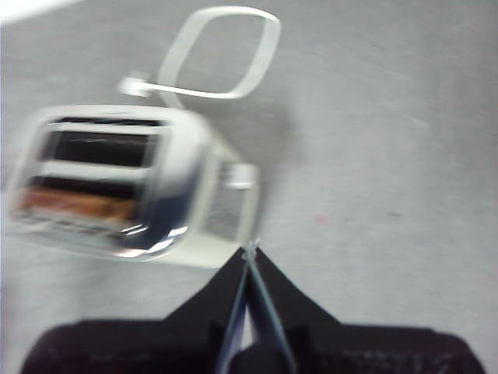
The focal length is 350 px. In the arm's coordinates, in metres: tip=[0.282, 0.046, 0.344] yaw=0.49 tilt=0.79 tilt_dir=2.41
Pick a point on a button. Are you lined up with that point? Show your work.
Button: at (241, 175)
Spot straight below the gripper: (342, 298)
Error right in the picture ≈ -0.078 m
Error up in the picture ≈ 0.114 m
Picture right, in the arm's axes = (cos(yaw), sin(yaw)) = (cos(0.49), sin(0.49)) = (0.882, 0.471)
Picture up, in the arm's axes = (-sin(yaw), cos(yaw)) = (-0.471, 0.882)
Move = error right × picture right + error up × picture up = -0.078 × (0.882, 0.471) + 0.114 × (-0.471, 0.882) = (-0.122, 0.064) m
Goal = tip + move = (0.282, 0.046) + (-0.122, 0.064) = (0.160, 0.110) m
Distance to move = √((-0.122)² + 0.064²) = 0.138 m
Lined up (within 0.02 m)? 0.138 ≥ 0.02, so no
